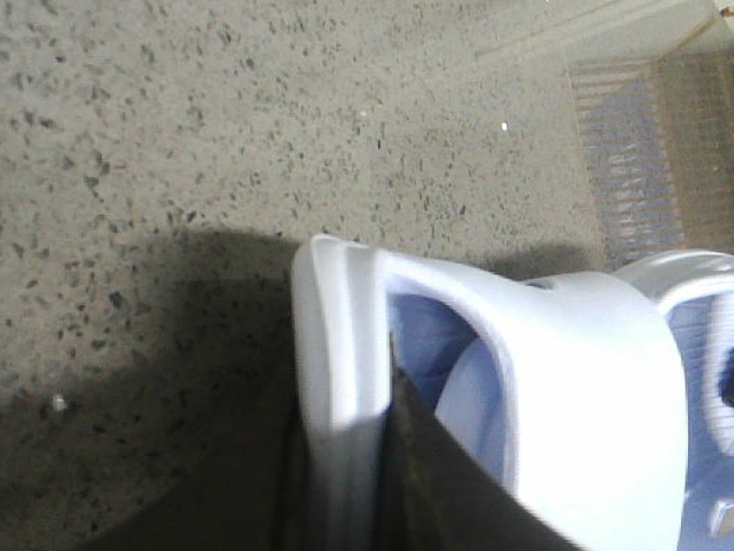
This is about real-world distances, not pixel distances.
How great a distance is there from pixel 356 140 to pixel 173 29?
0.066m

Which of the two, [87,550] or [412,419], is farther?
[412,419]

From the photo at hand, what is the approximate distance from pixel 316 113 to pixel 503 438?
9.7cm

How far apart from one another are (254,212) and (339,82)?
6.0cm

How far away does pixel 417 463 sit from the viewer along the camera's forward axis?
0.086m

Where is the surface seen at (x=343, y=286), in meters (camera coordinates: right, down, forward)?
(-0.004, 0.002, 0.122)

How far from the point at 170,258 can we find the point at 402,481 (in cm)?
7.4

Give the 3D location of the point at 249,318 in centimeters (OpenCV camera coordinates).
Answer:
(-2.6, 1.0, 15.2)

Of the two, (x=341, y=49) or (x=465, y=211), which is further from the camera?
(x=465, y=211)

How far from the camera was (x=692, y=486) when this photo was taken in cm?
28.0

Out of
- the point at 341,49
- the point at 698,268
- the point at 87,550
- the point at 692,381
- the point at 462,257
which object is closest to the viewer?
the point at 87,550

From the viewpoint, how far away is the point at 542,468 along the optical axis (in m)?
0.155

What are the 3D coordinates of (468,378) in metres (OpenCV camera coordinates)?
(0.025, 0.025, 0.170)

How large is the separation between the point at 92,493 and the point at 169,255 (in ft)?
0.152

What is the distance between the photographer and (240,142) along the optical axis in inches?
6.28

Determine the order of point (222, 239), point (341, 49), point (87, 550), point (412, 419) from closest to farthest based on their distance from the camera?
point (87, 550) < point (412, 419) < point (222, 239) < point (341, 49)

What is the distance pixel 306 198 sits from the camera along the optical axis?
0.176 m

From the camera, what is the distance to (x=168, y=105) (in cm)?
14.4

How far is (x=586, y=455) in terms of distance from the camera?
166 mm

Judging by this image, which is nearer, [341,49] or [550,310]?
[550,310]

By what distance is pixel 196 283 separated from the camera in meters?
0.142

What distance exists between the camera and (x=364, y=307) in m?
0.119

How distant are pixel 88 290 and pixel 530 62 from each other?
0.905 ft
